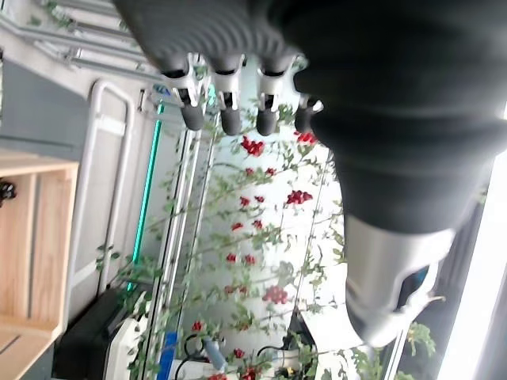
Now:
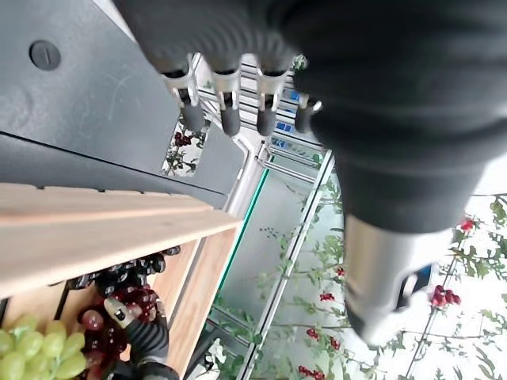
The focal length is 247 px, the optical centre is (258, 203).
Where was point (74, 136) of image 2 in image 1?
out of view
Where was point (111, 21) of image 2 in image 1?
out of view
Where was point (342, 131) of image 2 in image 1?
on the gripper
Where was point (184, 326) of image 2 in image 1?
[46, 279]
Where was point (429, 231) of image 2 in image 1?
on the gripper
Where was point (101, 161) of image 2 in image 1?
out of view
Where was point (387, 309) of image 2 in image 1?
on the gripper
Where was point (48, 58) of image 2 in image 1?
out of view
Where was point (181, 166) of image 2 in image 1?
out of view
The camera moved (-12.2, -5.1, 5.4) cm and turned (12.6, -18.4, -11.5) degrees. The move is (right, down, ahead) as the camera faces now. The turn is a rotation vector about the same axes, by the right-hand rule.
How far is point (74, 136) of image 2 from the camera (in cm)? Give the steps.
Match in image 1: out of view, so can't triangulate
Estimated depth: about 25.8 cm
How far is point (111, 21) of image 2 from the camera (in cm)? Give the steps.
Match in image 1: out of view, so can't triangulate
Estimated depth: about 24.5 cm
